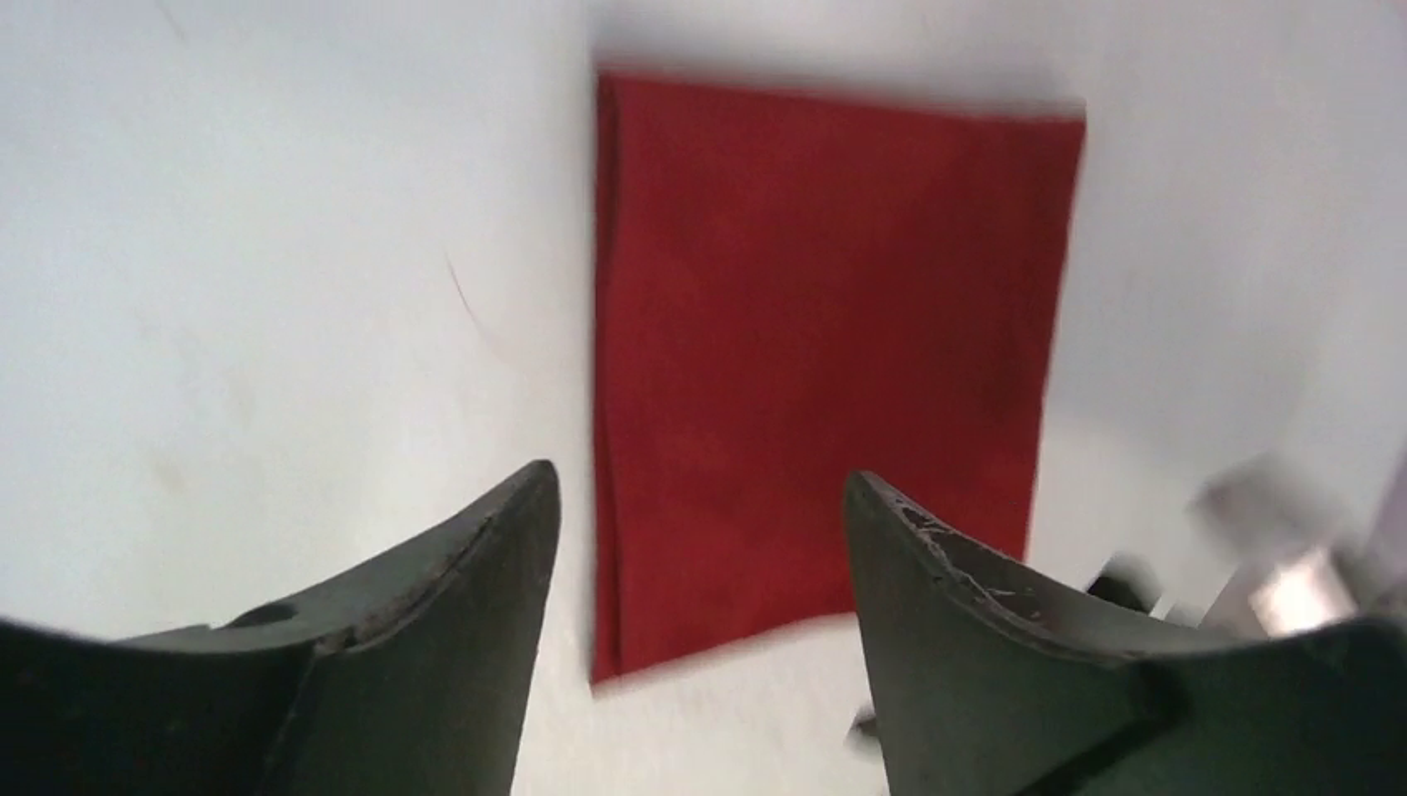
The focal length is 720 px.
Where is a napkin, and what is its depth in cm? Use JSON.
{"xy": [822, 332], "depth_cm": 31.4}
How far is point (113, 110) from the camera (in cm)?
18.9
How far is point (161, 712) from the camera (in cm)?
4.6
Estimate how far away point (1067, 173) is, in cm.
36.1
